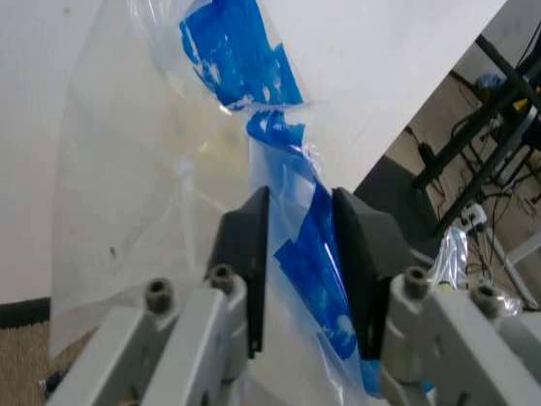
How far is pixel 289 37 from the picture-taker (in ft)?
1.225

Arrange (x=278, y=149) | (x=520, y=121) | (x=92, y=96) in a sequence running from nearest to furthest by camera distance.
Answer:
(x=278, y=149)
(x=92, y=96)
(x=520, y=121)

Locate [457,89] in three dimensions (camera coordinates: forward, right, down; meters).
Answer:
(3.075, 1.859, -0.843)

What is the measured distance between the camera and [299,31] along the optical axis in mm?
374

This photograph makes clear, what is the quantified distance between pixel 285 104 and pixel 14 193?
358mm

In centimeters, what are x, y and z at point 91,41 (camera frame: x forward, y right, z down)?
(28.8, -16.2, -11.0)

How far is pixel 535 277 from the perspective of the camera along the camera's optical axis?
2019mm

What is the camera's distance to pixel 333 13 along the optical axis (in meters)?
0.378

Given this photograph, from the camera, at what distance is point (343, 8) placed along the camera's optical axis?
0.379m

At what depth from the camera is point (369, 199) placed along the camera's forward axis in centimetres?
118.6

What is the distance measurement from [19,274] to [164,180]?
8.96 inches

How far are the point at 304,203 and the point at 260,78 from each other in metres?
0.053

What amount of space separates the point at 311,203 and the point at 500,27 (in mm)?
3423

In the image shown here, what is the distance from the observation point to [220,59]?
0.160 meters

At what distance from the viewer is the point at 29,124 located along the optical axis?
314mm

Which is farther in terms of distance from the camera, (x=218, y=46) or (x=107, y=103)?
(x=107, y=103)

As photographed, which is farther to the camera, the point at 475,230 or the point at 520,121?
the point at 475,230
